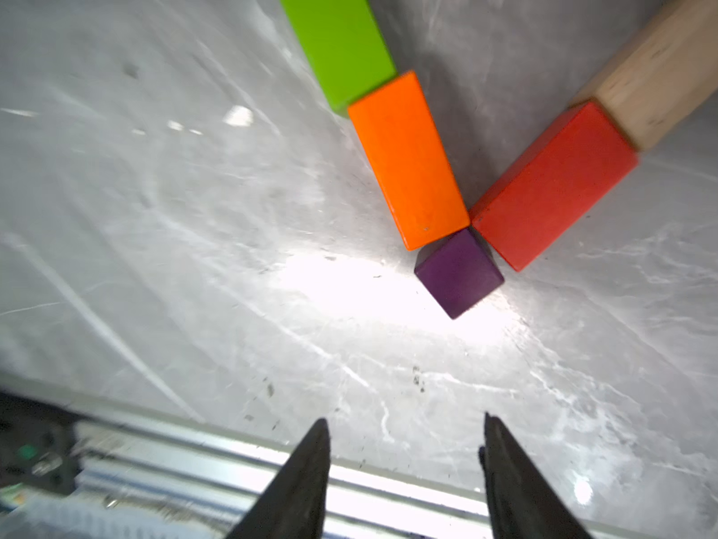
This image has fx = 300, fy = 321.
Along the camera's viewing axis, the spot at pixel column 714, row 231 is 122 mm out.
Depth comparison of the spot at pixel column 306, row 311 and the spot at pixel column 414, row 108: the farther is the spot at pixel column 306, row 311.
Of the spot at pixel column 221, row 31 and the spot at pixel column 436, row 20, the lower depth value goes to the spot at pixel column 436, row 20.
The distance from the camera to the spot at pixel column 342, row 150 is 150 mm.
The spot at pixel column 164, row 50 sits 156 mm from the camera.
